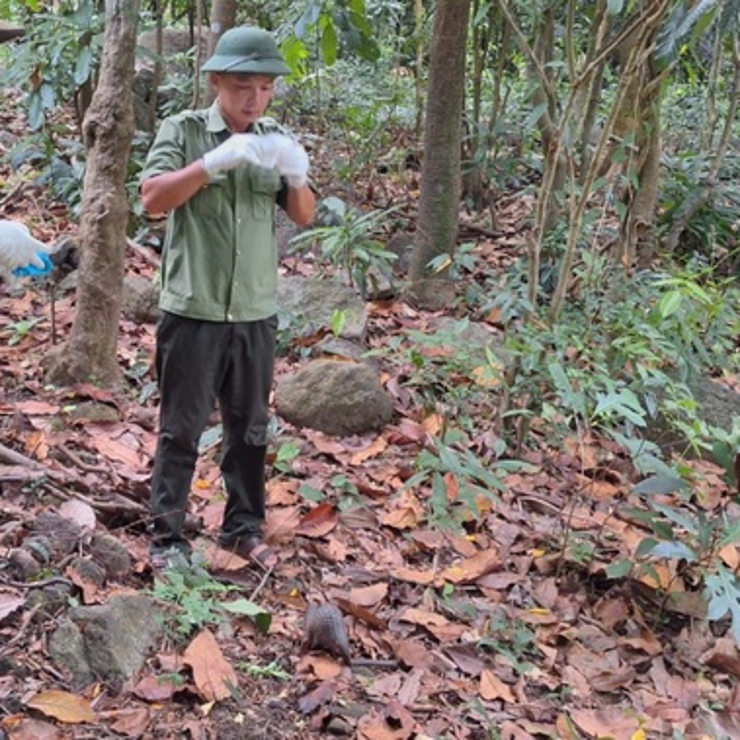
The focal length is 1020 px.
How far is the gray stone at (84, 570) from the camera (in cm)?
340.6
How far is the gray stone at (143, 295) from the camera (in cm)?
585.9
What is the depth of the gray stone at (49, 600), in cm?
321.1
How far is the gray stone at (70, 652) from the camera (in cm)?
300.4
